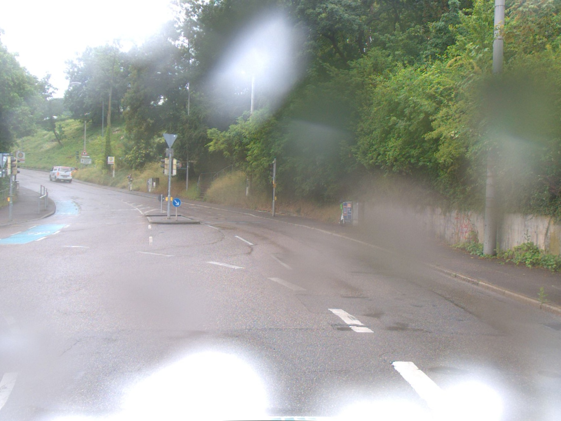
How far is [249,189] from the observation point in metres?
42.1

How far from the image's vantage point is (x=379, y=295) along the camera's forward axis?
31.8 ft

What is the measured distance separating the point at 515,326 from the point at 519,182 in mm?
7957

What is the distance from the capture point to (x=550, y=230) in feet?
43.6

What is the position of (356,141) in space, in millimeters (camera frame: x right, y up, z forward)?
(3371, 2891, 25124)

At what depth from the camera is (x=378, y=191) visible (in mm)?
24843

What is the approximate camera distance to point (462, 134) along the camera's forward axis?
14581 mm

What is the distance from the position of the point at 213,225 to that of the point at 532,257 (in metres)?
15.9

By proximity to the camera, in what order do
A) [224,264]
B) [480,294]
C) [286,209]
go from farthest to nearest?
1. [286,209]
2. [224,264]
3. [480,294]

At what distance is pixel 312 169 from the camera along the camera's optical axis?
31.1 meters

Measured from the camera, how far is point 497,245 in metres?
15.4

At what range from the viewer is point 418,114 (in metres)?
19.3

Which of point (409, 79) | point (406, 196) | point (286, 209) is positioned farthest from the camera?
point (286, 209)

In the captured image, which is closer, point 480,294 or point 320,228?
point 480,294

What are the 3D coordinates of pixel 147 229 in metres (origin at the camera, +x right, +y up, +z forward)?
(-5.64, -0.77, 23.90)

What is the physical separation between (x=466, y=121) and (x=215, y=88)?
43449mm

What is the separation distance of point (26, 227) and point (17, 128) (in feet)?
44.5

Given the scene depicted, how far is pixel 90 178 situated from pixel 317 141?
56451 mm

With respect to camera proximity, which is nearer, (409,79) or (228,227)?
(409,79)

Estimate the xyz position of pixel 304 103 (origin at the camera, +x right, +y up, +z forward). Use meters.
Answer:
(1.14, 4.93, 27.36)

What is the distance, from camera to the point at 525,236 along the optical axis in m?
14.4

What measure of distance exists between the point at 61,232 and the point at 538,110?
18433 mm

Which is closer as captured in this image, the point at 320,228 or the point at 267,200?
the point at 320,228
